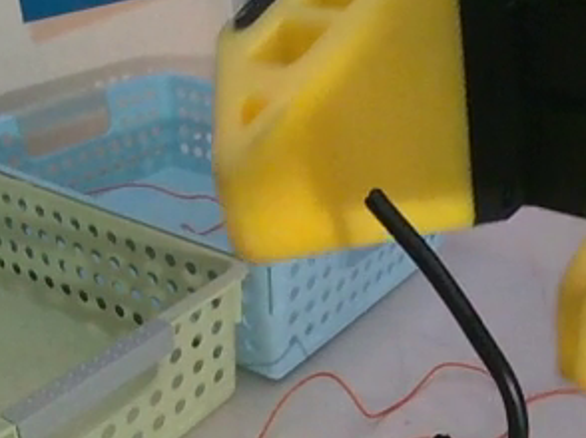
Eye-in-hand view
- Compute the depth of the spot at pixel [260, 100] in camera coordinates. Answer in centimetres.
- About 11.5 centimetres.
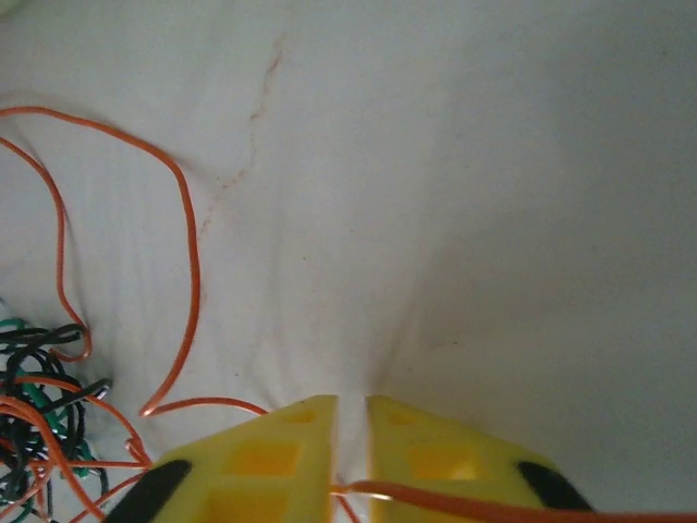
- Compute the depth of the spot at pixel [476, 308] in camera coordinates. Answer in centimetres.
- About 7.6 centimetres.
